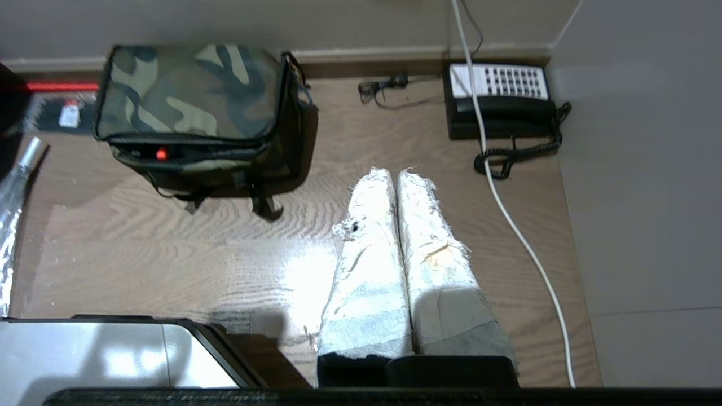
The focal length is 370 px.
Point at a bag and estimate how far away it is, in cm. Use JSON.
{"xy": [199, 120], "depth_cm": 59.4}
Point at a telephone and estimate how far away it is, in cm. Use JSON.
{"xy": [520, 111], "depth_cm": 69.8}
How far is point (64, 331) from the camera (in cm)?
41.0
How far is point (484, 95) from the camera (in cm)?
73.0
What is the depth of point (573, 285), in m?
0.661
